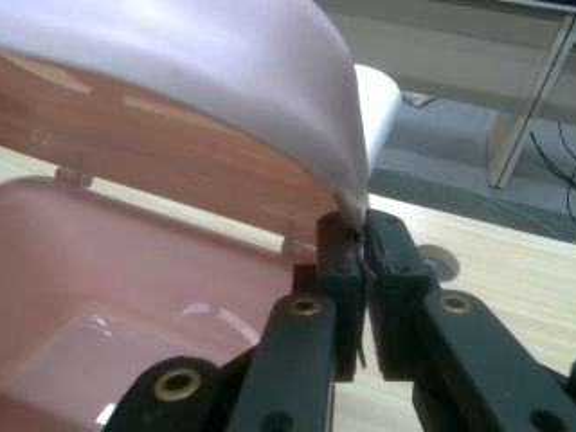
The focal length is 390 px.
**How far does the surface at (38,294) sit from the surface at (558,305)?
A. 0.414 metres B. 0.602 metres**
A. 0.414 metres

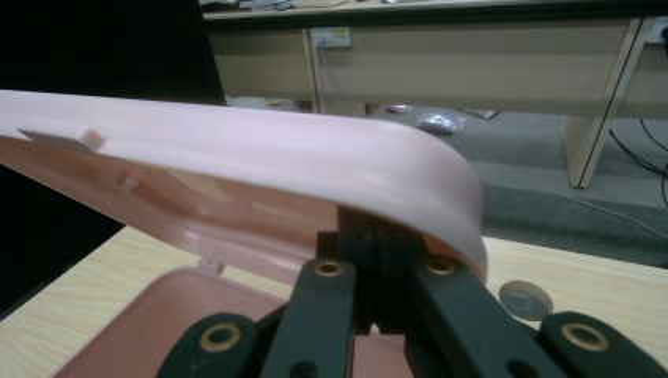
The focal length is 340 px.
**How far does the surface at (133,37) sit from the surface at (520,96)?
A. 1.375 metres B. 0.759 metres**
A. 1.375 metres

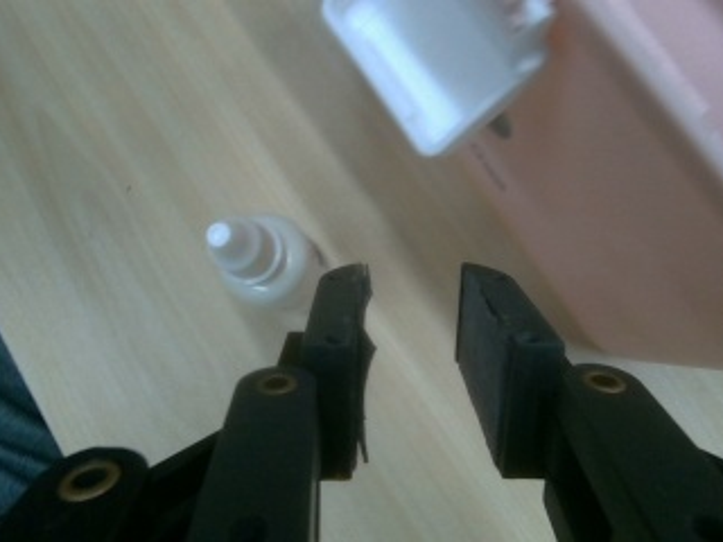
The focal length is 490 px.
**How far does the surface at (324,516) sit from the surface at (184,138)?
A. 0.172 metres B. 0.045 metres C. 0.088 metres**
A. 0.172 metres

